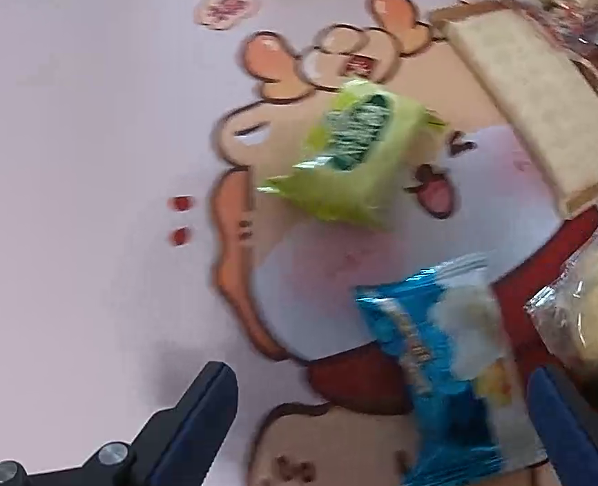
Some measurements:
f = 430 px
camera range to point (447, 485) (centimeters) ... 11.5
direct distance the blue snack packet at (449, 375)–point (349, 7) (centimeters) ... 18.9
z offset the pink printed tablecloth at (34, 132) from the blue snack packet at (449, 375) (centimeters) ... 7.2
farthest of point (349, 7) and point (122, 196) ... point (349, 7)
